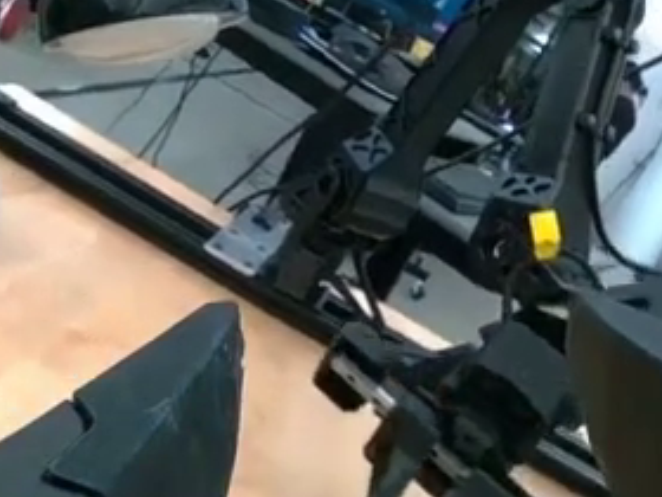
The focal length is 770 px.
Prompt: Estimate the distance between the camera and point (225, 244). Round it. Write numbers in words.
Response: Sixty-nine centimetres

Prompt: What distance separates point (306, 91) from point (225, 244)? Round it. Write numbers in words.
Response: Fifty-five centimetres

Prompt: Of point (230, 242) and point (296, 479), which is a longer way from the camera?
Response: Point (230, 242)

Prompt: What depth does the camera see point (34, 74) at? Round it. Write numbers in words.
Response: Three hundred fifty-five centimetres

Prompt: Find the distance between point (296, 479) and point (34, 74). Round it. Write numbers in words.
Response: Three hundred fifty centimetres

Prompt: Can you tell how far point (374, 43) is from the camera? Round it. Write numbers in words.
Response: One hundred forty-two centimetres

Prompt: What's the depth of point (306, 91) in this frame? Round it. Write numbers in words.
Response: One hundred eighteen centimetres

